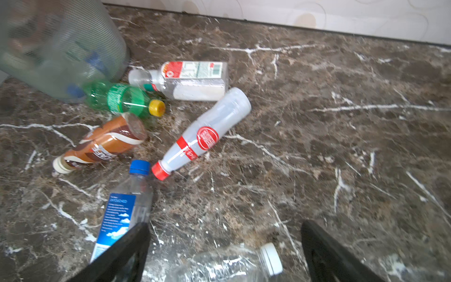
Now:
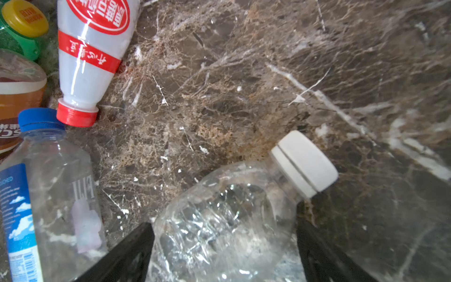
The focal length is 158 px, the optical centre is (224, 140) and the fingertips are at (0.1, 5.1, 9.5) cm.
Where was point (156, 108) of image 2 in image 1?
[206, 190]
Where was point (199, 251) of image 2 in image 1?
out of view
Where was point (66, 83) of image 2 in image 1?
[168, 156]
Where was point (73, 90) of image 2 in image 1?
[169, 161]
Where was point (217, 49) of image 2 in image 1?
[248, 180]
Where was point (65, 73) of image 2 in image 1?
[171, 153]
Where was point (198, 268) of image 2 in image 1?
out of view
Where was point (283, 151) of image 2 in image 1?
[267, 252]
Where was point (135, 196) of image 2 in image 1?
[172, 235]
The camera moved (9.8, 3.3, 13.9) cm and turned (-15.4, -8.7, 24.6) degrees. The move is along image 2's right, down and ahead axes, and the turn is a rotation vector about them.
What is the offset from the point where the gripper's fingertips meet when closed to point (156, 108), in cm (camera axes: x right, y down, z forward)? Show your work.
Match in image 1: (206, 190)
Lens distortion: small
With the camera's turn undone = (206, 190) rotated by (15.4, 8.7, -24.6) degrees = (242, 145)
Disparity in x = 242 − 156 = 86 px
Pixels from centre = 242 − 224 = 18 px
Depth = (focal length × move right − pixels from centre × move ahead) ÷ disparity = (158 × 9.8 − 18 × 13.9) ÷ 86 = (1548.4 − 250.2) ÷ 86 = 1298.2 ÷ 86 = 15.1 cm
Right of the camera ≈ -6.5 cm
Down from the camera ≈ -2.8 cm
Offset = (right, down, depth) − fingertips = (-6.5, -2.8, 15.1) − (0.1, 5.1, 9.5) = (-6.6, -7.9, 5.6) cm
Is that point where the fingertips would close? no
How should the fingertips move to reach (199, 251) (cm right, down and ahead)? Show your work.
Match in image 1: out of view, so can't triangulate
Estimated depth ≈ 12.7 cm
Right of the camera ≈ -2.0 cm
Down from the camera ≈ 8.3 cm
Offset = (right, down, depth) − fingertips = (-2.0, 8.3, 12.7) − (0.1, 5.1, 9.5) = (-2.1, 3.2, 3.2) cm
Is that point where the fingertips would close? no
